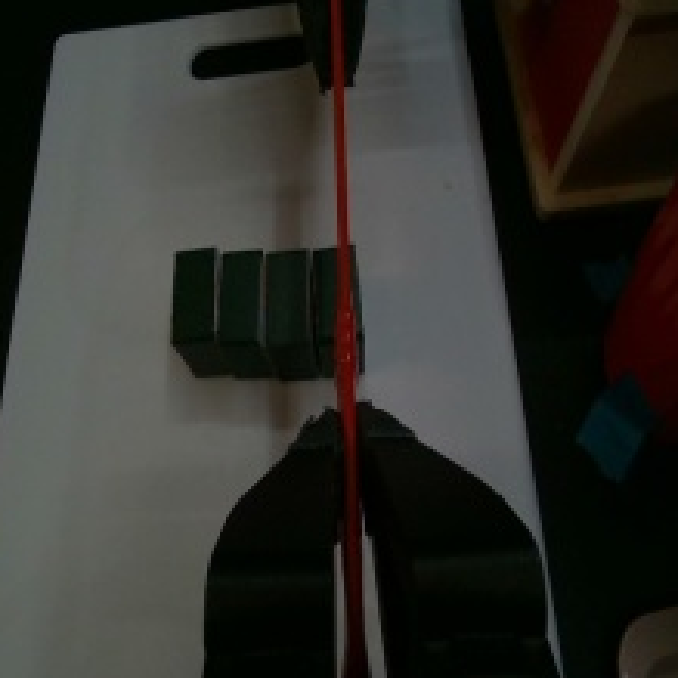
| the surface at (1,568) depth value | 19.7 centimeters |
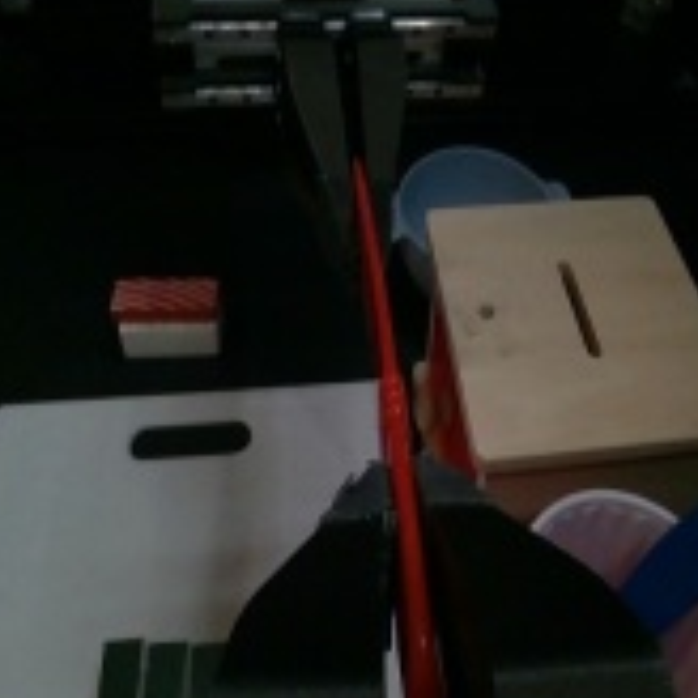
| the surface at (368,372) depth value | 44.3 centimeters |
